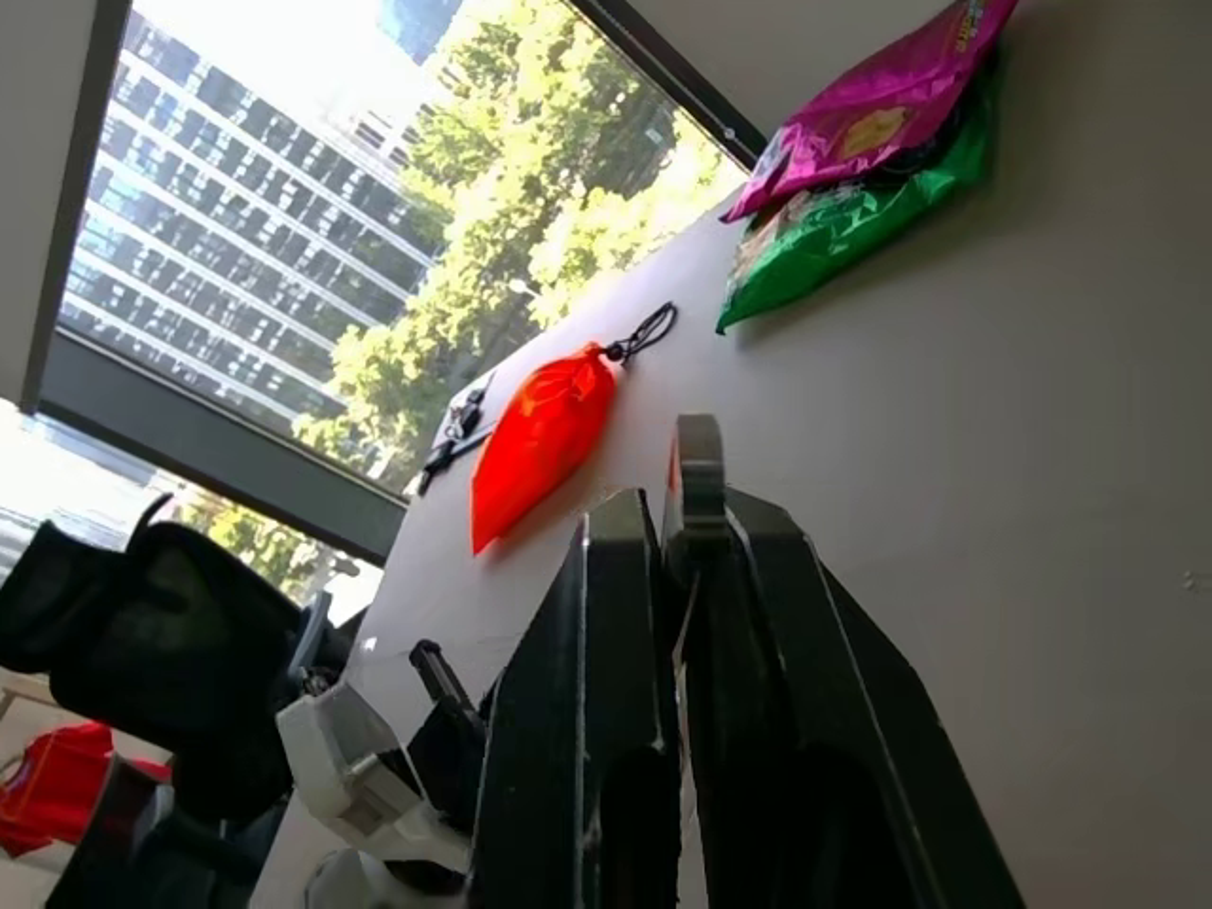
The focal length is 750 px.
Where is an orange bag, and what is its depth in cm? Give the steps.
Pixel: (553, 421)
Edge pixels: (516, 392), (596, 443)
Apparent span = sqrt((596 - 516)^2 + (443 - 392)^2) = 95 px
True span: about 8.1 cm
Depth = focal length * true span / apparent span = 750 * 8.1 / 95 = 63.9 cm
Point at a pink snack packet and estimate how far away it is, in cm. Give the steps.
Pixel: (885, 108)
Edge pixels: (734, 205), (999, 33)
Apparent span = sqrt((999 - 734)^2 + (205 - 33)^2) = 316 px
True span: about 19.6 cm
Depth = focal length * true span / apparent span = 750 * 19.6 / 316 = 46.5 cm
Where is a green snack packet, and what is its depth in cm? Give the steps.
Pixel: (809, 237)
Edge pixels: (730, 287), (994, 119)
Apparent span = sqrt((994 - 730)^2 + (287 - 119)^2) = 313 px
True span: about 17.7 cm
Depth = focal length * true span / apparent span = 750 * 17.7 / 313 = 42.4 cm
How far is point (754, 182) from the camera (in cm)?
54.1
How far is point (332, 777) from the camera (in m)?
0.24
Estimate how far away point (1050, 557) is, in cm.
27.2
